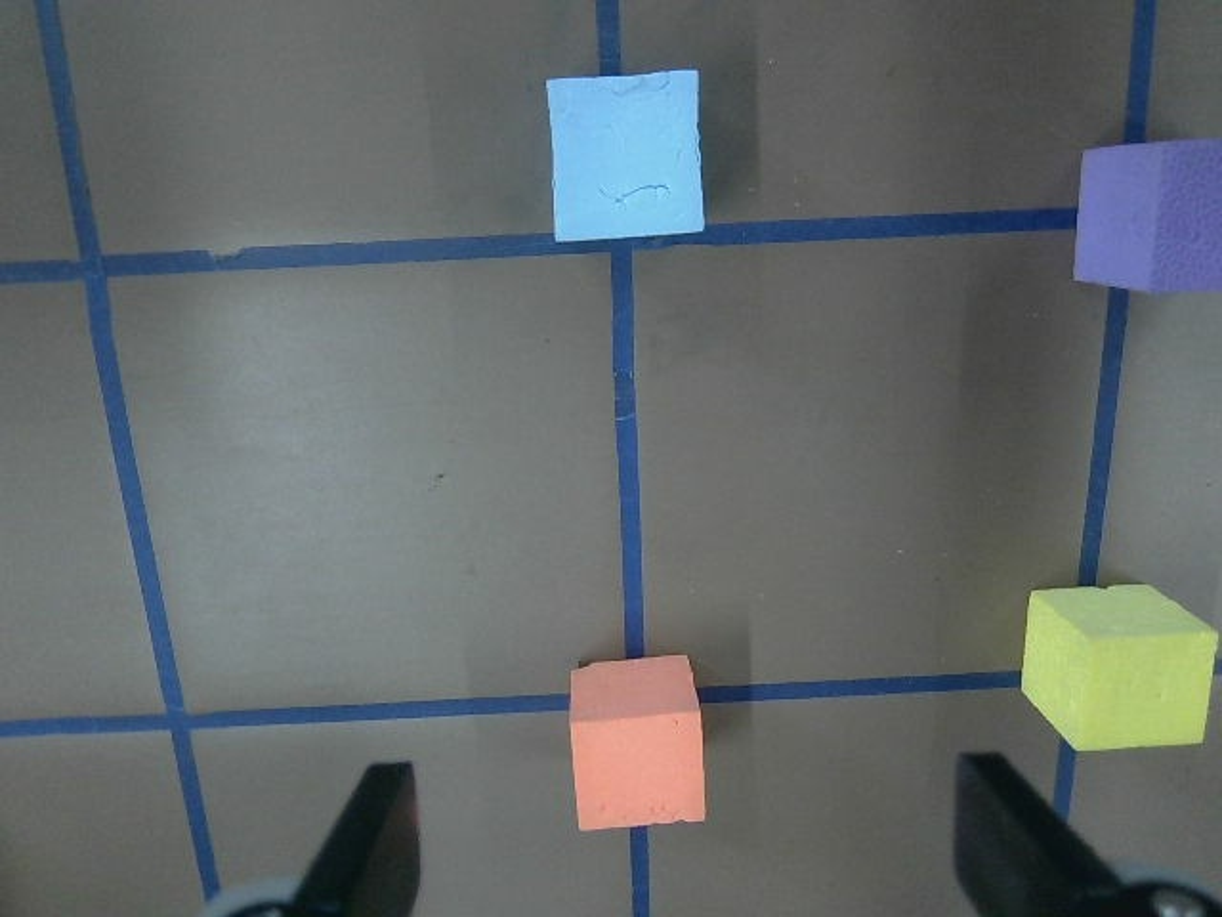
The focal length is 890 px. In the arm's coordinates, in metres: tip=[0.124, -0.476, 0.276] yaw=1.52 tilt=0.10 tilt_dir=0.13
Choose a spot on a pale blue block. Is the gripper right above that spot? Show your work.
Pale blue block: at (625, 138)
Spot straight below the gripper: (629, 458)
Error right in the image ≈ -0.001 m
Error up in the image ≈ 0.140 m
Image right, in the arm's axes = (cos(yaw), sin(yaw)) = (cos(1.52), sin(1.52)) = (0.051, 0.999)
Image up, in the arm's axes = (-sin(yaw), cos(yaw)) = (-0.999, 0.051)
Move = error right × image right + error up × image up = -0.001 × (0.051, 0.999) + 0.140 × (-0.999, 0.051) = (-0.140, 0.006) m
Goal = tip + move = (0.124, -0.476) + (-0.140, 0.006) = (-0.016, -0.470) m
Distance to move = √((-0.140)² + 0.006²) = 0.140 m
Lined up (within 0.02 m)? 0.140 ≥ 0.02, so no
